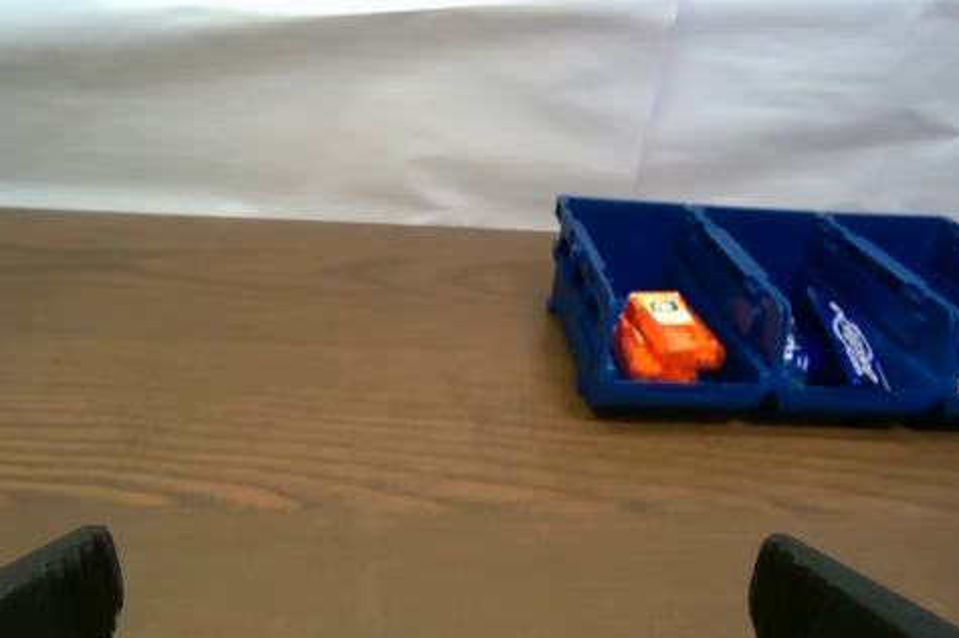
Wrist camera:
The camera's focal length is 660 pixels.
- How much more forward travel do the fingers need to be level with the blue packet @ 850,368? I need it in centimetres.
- 28.1 centimetres
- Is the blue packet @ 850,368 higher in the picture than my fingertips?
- yes
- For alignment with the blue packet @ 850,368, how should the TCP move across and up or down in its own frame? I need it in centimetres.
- right by 23.7 centimetres, down by 11.8 centimetres
